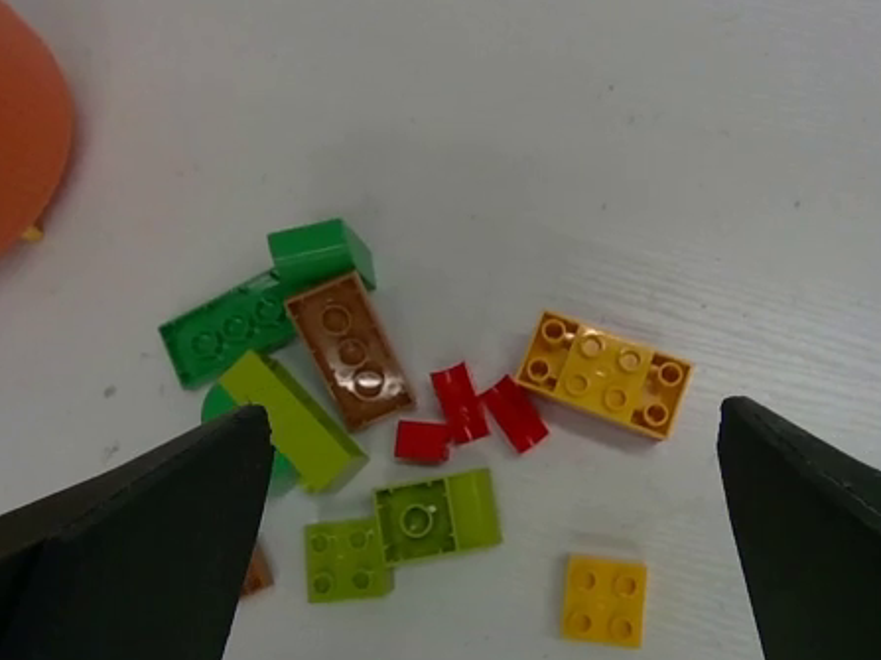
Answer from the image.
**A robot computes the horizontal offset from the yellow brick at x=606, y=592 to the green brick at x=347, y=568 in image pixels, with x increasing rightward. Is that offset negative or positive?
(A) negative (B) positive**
A

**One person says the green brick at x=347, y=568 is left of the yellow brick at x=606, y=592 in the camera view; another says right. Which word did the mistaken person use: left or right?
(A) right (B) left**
A

